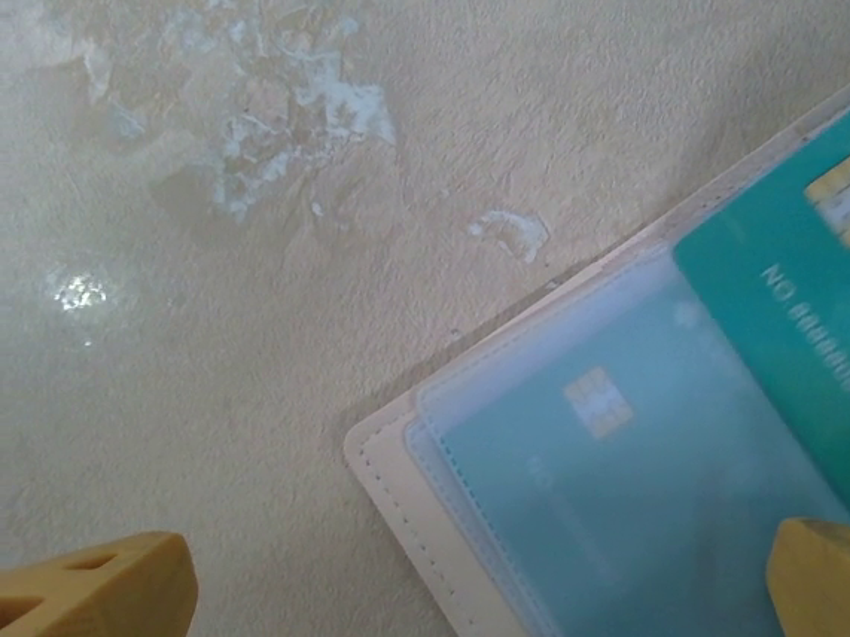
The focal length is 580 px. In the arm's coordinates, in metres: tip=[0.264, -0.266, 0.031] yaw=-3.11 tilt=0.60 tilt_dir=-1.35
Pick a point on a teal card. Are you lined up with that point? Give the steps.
Teal card: pixel (625, 477)
Going straight down, the gripper lands at: (483, 535)
Error right in the image ≈ 0.025 m
Error up in the image ≈ 0.011 m
Image right, in the arm's axes = (cos(yaw), sin(yaw)) = (cos(-3.11), sin(-3.11)) = (-1.000, -0.032)
Image up, in the arm's axes = (-sin(yaw), cos(yaw)) = (0.032, -1.000)
Move = error right × image right + error up × image up = 0.025 × (-1.000, -0.032) + 0.011 × (0.032, -1.000) = (-0.025, -0.012) m
Goal = tip + move = (0.264, -0.266) + (-0.025, -0.012) = (0.239, -0.278) m
Distance to move = √((-0.025)² + (-0.012)²) = 0.028 m
Lined up (within 0.02 m)? 0.028 ≥ 0.02, so no
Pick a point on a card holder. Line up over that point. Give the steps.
Card holder: pixel (390, 477)
Going straight down, the gripper lands at: (483, 535)
Error right in the image ≈ -0.018 m
Error up in the image ≈ 0.011 m
Image right, in the arm's axes = (cos(yaw), sin(yaw)) = (cos(-3.11), sin(-3.11)) = (-1.000, -0.032)
Image up, in the arm's axes = (-sin(yaw), cos(yaw)) = (0.032, -1.000)
Move = error right × image right + error up × image up = -0.018 × (-1.000, -0.032) + 0.011 × (0.032, -1.000) = (0.018, -0.010) m
Goal = tip + move = (0.264, -0.266) + (0.018, -0.010) = (0.282, -0.276) m
Distance to move = √(0.018² + (-0.010)²) = 0.021 m
Lined up to begin with (within 0.02 m)? 0.021 ≥ 0.02, so no
